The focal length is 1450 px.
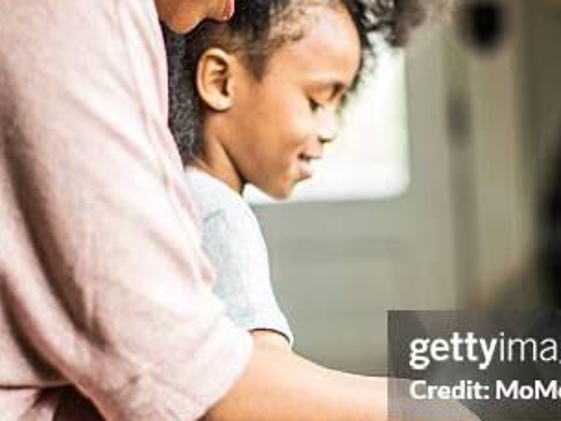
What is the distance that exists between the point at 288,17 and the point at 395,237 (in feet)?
12.3

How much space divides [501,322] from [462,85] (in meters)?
3.57

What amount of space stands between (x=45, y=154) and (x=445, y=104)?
4.17 meters

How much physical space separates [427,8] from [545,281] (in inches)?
142

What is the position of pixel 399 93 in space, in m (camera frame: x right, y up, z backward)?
(0.39, 0.38, -4.77)

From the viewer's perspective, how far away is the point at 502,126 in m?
4.79

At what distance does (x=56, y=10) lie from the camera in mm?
691

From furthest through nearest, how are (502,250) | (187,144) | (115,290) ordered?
(502,250) > (187,144) > (115,290)

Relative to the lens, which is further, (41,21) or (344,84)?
(344,84)

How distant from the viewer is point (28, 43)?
69cm

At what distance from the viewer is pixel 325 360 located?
4.84 meters

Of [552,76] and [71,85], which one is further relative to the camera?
[552,76]

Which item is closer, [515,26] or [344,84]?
[344,84]

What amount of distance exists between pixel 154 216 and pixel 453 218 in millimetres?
4190

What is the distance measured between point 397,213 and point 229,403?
4.14m

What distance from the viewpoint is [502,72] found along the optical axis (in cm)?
480

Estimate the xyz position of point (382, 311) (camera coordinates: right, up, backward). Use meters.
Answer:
(0.35, -0.35, -5.01)

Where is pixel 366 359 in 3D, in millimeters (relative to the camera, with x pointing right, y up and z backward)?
(292, -506, -4927)

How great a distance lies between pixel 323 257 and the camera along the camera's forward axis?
4.91 meters

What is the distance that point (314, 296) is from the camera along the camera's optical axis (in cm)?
493

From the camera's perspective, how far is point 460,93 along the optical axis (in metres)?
4.80

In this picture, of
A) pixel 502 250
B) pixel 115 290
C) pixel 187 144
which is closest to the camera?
pixel 115 290

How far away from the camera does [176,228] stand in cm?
69
